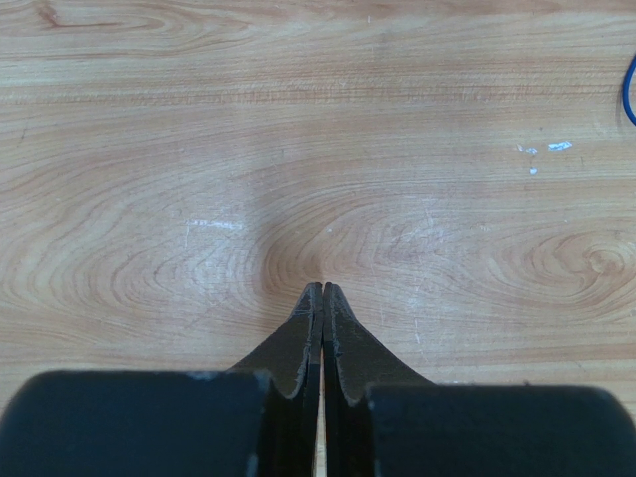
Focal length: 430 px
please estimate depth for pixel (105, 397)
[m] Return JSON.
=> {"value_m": 0.032}
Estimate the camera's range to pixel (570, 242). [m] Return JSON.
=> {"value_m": 0.166}
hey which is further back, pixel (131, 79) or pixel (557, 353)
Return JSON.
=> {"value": "pixel (557, 353)"}
